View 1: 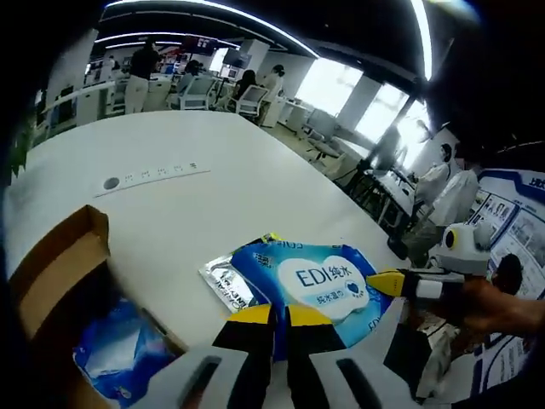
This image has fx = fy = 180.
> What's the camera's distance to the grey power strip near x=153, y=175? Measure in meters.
The camera is 0.316 m from the grey power strip near x=153, y=175.
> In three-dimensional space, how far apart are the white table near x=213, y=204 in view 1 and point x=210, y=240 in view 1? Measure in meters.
Roughly 0.088 m.
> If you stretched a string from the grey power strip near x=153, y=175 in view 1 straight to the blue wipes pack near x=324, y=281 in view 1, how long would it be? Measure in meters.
Approximately 0.394 m.
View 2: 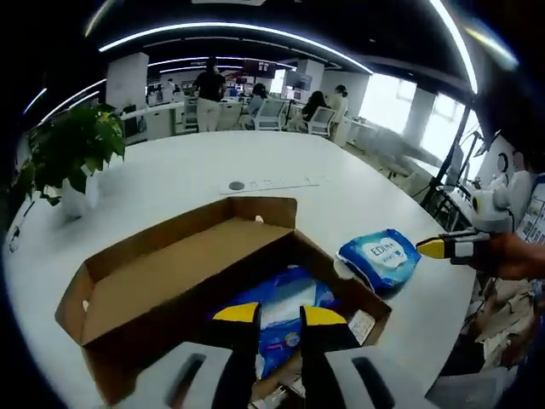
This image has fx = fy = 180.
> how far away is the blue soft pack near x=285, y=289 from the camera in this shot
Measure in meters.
Roughly 0.187 m.
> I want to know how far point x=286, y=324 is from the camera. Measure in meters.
I'd say 0.158 m.
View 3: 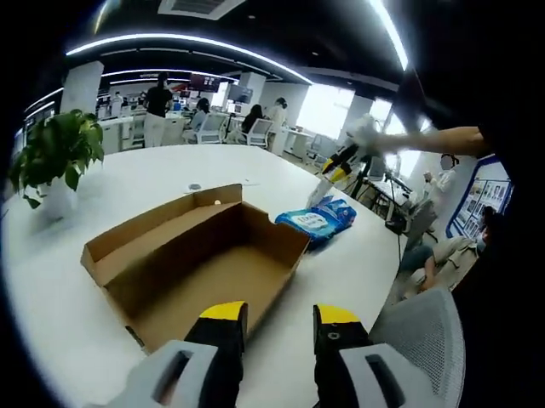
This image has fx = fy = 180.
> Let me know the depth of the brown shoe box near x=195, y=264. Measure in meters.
Around 0.283 m.
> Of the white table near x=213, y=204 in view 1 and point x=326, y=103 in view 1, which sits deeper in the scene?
Point x=326, y=103 in view 1 is the farther one.
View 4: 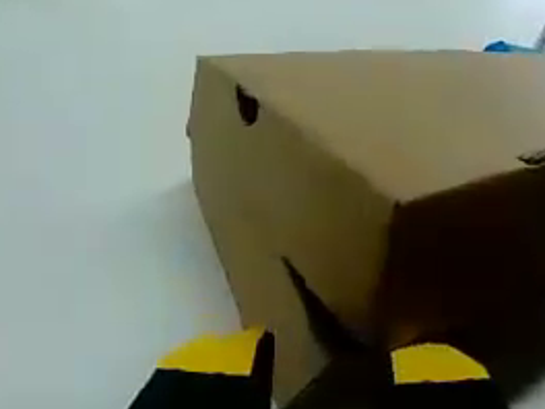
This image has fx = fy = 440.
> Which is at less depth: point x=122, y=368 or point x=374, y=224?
point x=374, y=224
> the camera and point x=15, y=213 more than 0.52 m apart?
No
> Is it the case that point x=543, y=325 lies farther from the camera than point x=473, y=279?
Yes
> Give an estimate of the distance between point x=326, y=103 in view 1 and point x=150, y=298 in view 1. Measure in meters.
~4.639 m
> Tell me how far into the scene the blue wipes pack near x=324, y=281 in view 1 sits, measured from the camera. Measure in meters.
I'd say 0.138 m.
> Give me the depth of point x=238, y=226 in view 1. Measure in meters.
Looks like 0.323 m.
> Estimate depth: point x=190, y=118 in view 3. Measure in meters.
Close to 2.355 m.
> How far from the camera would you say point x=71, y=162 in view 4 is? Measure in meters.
I'd estimate 0.259 m.
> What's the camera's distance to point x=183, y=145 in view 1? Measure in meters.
The depth is 0.440 m.
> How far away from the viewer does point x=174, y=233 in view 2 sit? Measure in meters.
Roughly 0.252 m from the viewpoint.
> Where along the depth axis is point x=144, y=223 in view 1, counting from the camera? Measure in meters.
Estimated at 0.236 m.
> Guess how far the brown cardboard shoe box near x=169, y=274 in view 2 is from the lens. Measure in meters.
Depth: 0.163 m.
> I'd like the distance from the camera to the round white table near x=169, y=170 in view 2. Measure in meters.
0.454 m.
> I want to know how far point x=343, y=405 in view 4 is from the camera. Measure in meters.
Point x=343, y=405 in view 4 sits about 0.200 m away.
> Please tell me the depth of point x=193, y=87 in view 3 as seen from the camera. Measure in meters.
It's roughly 2.040 m from the lens.
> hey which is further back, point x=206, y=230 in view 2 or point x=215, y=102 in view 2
The more distant is point x=215, y=102 in view 2.
